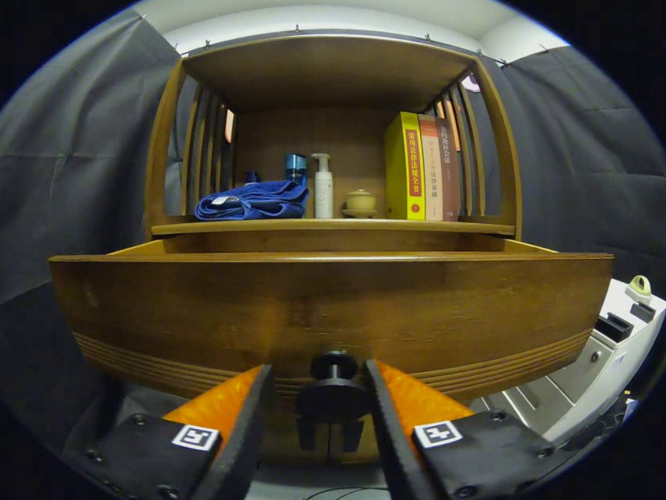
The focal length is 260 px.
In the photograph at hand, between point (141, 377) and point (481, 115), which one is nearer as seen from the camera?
point (141, 377)

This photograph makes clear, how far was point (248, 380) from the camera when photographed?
0.383ft

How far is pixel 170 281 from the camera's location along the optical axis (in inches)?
5.30

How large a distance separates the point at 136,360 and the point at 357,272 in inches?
7.66

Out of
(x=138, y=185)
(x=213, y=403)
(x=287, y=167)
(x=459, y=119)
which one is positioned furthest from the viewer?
(x=138, y=185)

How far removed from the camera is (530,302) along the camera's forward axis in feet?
0.463

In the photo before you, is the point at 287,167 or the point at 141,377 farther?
the point at 287,167

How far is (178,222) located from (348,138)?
499 millimetres

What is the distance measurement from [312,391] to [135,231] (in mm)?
1046

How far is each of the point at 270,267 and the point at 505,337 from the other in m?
0.172

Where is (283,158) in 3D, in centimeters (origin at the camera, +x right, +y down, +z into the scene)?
(-13.0, -28.8, 64.9)

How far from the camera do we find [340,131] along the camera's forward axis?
0.639 metres

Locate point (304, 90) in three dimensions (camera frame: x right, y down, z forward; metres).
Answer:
(-0.063, -0.466, 0.521)

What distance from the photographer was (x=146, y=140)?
768 mm

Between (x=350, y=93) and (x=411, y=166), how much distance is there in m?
0.294

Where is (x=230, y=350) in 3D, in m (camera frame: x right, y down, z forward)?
(-0.065, 0.073, 0.142)

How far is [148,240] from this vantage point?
12.40 inches

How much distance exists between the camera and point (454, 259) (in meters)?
0.135

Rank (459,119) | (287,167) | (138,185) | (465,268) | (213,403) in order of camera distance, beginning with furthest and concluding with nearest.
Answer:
(138,185)
(287,167)
(459,119)
(465,268)
(213,403)

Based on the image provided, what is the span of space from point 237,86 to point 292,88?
13.7 cm

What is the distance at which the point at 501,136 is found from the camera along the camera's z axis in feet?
1.017

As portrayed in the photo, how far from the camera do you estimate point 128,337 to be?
0.141 m

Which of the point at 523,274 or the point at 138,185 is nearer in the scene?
the point at 523,274
